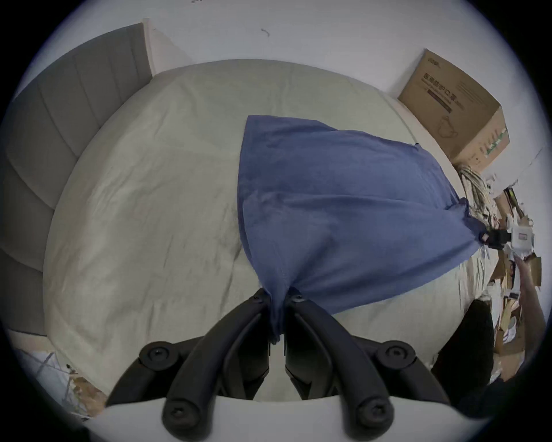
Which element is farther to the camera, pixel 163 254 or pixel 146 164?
pixel 146 164

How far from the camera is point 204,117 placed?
272 millimetres

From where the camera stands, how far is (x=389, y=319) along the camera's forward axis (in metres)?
0.16

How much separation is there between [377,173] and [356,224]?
12.0 centimetres

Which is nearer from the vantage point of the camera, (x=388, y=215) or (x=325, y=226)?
(x=325, y=226)

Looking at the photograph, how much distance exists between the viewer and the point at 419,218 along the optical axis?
223 mm

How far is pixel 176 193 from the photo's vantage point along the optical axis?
196 mm

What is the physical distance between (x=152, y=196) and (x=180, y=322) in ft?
0.56

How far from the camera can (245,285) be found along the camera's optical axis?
16.2cm

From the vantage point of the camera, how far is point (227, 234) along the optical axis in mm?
182

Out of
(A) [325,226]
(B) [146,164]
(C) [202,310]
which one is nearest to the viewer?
(C) [202,310]

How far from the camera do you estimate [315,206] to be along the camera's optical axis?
0.651 feet

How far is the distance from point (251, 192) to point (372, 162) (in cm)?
21.9

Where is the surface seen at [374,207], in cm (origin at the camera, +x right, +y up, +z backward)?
(14.5, 2.1, -21.2)

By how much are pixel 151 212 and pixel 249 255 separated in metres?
0.15

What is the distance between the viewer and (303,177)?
21.9cm

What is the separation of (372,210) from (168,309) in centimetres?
28.9

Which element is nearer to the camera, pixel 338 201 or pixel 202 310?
pixel 202 310

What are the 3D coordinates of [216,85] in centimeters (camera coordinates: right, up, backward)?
(-17.7, 40.2, -35.1)

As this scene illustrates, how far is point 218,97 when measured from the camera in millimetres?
314

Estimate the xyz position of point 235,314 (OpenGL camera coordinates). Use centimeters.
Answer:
(-2.1, -4.8, -7.3)

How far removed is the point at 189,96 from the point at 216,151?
274 millimetres

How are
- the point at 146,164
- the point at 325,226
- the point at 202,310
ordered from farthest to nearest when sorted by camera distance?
1. the point at 146,164
2. the point at 325,226
3. the point at 202,310
